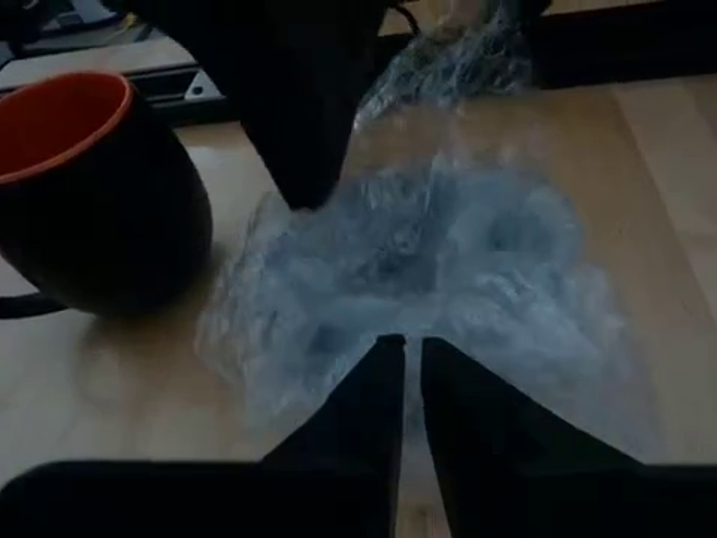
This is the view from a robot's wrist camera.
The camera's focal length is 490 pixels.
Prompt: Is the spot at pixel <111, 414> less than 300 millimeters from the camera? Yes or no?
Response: Yes

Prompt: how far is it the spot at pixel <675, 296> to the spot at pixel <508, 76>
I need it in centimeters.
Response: 20.4 centimeters

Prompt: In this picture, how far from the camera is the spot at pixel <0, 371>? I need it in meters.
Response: 0.270 meters

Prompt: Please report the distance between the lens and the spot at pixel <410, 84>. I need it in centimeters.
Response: 36.0 centimeters

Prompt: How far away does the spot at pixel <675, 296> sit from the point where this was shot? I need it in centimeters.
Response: 22.6 centimeters

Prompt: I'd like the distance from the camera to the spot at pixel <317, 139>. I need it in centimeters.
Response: 14.6 centimeters

